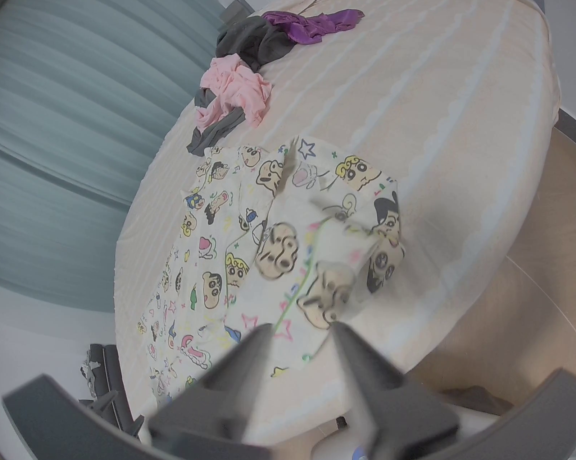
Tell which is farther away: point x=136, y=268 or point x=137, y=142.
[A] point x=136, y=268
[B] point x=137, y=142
B
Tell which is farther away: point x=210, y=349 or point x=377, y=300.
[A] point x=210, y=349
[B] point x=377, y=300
A
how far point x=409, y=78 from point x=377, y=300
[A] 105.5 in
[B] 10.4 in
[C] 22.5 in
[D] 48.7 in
B
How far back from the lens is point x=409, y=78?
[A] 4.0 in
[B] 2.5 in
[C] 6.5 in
C
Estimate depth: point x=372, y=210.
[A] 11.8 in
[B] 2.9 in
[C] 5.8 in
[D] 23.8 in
C
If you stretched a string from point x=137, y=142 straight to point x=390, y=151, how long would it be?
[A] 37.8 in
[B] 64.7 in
B
